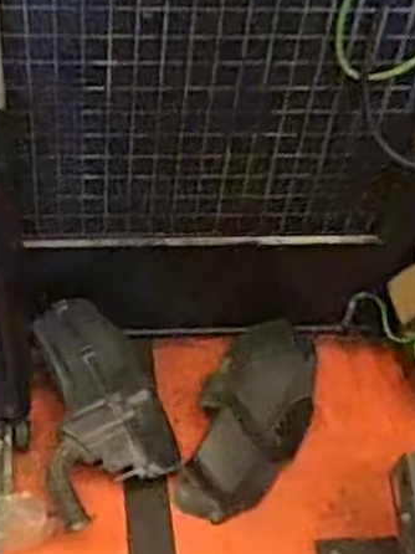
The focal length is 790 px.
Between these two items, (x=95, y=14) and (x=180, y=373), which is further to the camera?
(x=180, y=373)

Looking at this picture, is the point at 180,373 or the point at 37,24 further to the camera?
the point at 180,373

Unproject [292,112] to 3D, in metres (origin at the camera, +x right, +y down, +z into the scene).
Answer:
(0.169, -0.332, 1.728)

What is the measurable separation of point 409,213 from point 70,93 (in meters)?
0.807

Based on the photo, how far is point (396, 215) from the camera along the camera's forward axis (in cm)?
188.8

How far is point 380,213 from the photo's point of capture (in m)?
1.888

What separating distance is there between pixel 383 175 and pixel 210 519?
0.845m

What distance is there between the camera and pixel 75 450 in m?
1.581

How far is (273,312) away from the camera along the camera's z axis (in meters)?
1.954

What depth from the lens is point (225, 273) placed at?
191.6 centimetres

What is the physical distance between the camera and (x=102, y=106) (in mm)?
1649

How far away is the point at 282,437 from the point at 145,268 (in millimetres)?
496

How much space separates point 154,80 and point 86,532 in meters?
0.920

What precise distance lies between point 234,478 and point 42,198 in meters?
0.730

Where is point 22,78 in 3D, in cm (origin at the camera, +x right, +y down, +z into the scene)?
(-36.4, -38.3, 158.0)

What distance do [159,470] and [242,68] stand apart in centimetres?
83.2

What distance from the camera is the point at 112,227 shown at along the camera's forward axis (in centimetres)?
177.7

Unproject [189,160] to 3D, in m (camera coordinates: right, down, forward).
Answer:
(-0.043, -0.242, 1.744)

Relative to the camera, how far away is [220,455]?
5.524ft

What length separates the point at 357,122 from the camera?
5.784 ft
